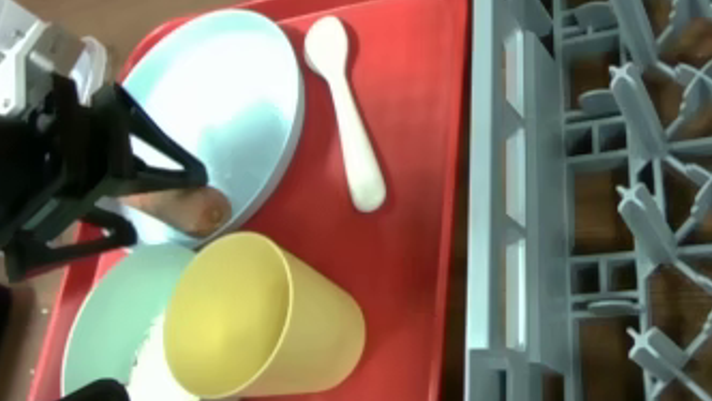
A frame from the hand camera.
Q: What's the distance from my viewpoint to the spot at (x=329, y=202)? Roughly is fine.
A: 43cm
Q: What's the distance from my viewpoint to the spot at (x=41, y=119)? Roughly is fine.
A: 37cm
Q: What's the distance from my viewpoint to the spot at (x=352, y=290)? Roughly is fine.
A: 40cm
Q: What's the distance from my viewpoint to the spot at (x=706, y=106)? Roughly is fine.
A: 32cm
